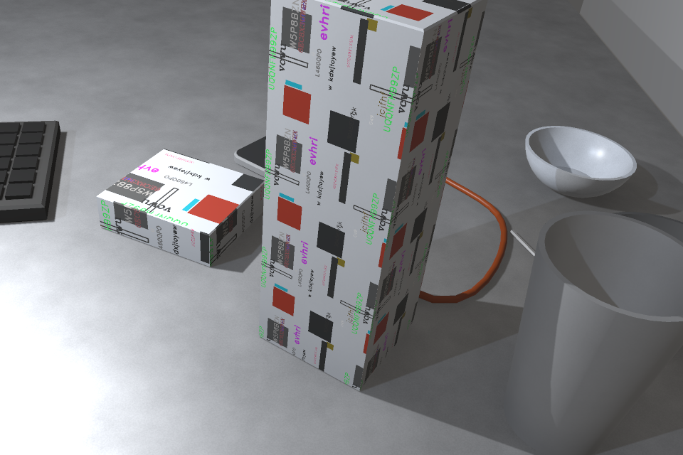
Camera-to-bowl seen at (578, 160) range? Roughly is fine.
It's 59 centimeters away.
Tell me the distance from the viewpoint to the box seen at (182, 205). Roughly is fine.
The depth is 44 centimeters.
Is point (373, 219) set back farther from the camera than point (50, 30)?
Nope
